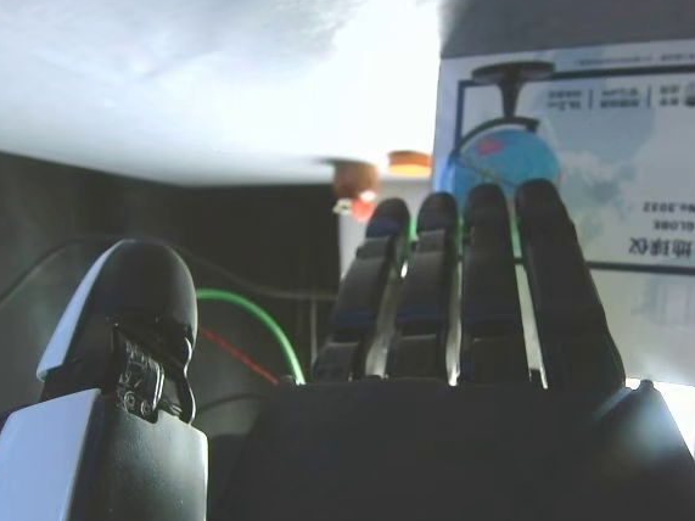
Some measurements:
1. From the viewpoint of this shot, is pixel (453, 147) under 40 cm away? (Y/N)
Y
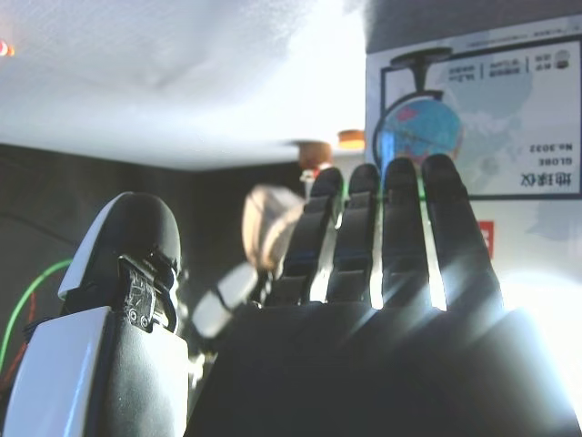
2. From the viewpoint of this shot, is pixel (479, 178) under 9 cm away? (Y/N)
N
